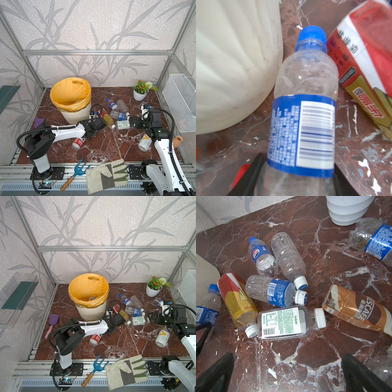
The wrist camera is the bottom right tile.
**Question:** Estimate how far from the lens the green-labelled bottle @ (284, 322) is. In millimeters, please.
**Answer:** 249 millimetres.

**Question:** From the camera, how far is the desk @ (320, 349) in millimeters?
**Answer:** 251 millimetres.

**Question:** Is the brown coffee bottle @ (367, 312) or is the spot at (299, 295) the farther one from the camera?
**Answer:** The spot at (299, 295).

**Question:** Please tell me the depth of the spot at (209, 278) as seen from the camera. In millimeters, please.
**Answer:** 348 millimetres.

**Question:** Camera-to-spot at (376, 271) range in millimeters?
**Answer:** 272 millimetres.

**Question:** What's the distance from my viewpoint to the spot at (284, 360) in millimeters?
**Answer:** 262 millimetres.

**Question:** Depth estimate for the spot at (247, 293), please. In millimeters, please.
**Answer:** 288 millimetres.

